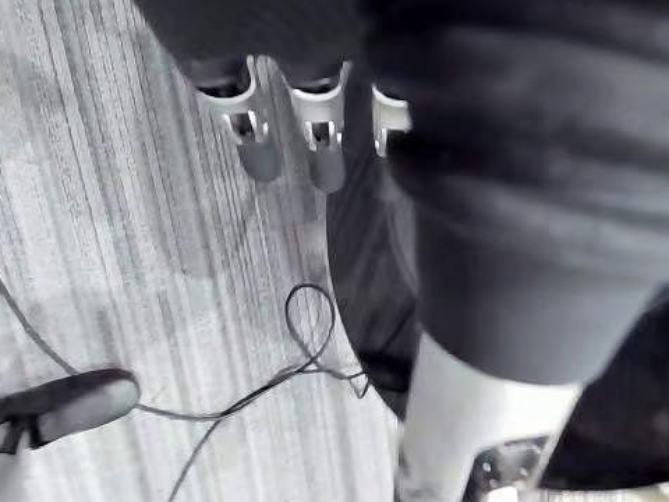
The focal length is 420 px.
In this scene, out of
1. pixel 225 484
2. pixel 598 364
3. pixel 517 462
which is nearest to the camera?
pixel 598 364

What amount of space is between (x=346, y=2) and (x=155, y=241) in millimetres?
569

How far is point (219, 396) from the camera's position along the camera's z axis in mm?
640

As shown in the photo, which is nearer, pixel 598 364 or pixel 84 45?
pixel 598 364

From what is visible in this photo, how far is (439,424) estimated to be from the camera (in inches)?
3.38

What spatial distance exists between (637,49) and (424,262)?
3.6 centimetres

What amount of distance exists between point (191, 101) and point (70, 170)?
0.535ft

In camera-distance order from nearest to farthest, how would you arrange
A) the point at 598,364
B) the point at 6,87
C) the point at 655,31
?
1. the point at 655,31
2. the point at 598,364
3. the point at 6,87

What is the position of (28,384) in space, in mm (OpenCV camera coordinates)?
(-364, 160, 544)

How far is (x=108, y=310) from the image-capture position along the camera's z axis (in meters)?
0.56

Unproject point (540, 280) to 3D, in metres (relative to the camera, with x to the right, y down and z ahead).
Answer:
(0.026, 0.004, 0.050)

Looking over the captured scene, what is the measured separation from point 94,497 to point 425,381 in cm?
67.9

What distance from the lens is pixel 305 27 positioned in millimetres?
63

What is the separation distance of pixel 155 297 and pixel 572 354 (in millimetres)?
594

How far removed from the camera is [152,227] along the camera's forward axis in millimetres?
570

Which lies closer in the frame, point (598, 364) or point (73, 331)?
point (598, 364)

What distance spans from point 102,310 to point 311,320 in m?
0.28

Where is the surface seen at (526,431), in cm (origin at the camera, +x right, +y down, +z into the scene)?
(3.8, 3.6, 7.9)

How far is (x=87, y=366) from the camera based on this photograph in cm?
56.6

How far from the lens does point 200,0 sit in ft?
0.21

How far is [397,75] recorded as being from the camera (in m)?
0.05

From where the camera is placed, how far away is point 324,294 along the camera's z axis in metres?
0.68

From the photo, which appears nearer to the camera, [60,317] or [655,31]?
[655,31]
